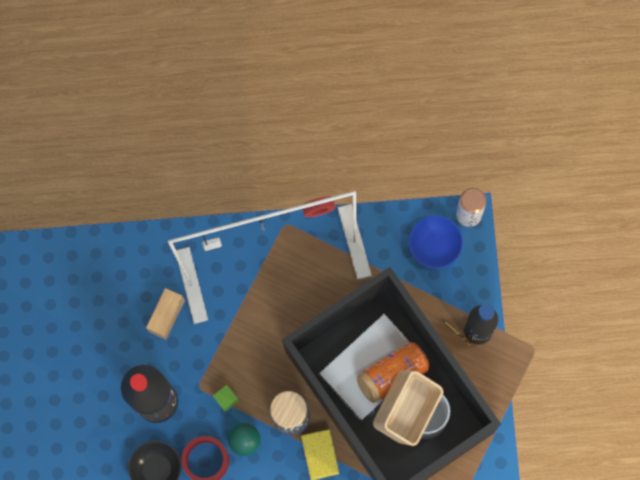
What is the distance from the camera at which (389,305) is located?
357.4 centimetres

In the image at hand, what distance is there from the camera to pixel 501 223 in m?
4.34

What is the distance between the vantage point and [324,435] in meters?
3.49

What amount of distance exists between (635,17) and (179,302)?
62.72 inches

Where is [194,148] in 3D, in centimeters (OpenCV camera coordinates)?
(-32.1, -23.4, 439.7)

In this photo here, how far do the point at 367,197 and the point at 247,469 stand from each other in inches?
41.70

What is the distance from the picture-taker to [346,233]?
3599 millimetres

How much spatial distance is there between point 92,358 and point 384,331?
2.001 ft

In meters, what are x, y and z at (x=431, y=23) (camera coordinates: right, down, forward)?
(0.289, -0.560, 4.454)

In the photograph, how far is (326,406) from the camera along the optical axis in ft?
11.15

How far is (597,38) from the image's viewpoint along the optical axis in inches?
174.63

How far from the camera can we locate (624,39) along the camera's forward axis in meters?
4.43

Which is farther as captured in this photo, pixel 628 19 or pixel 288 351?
pixel 628 19

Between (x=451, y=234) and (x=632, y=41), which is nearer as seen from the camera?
(x=451, y=234)

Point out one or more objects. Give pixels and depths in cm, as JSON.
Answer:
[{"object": "jar", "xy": [388, 370], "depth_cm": 340.6}]

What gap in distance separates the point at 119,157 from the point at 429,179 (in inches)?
31.20

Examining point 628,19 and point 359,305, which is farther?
point 628,19

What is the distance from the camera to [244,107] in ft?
14.49
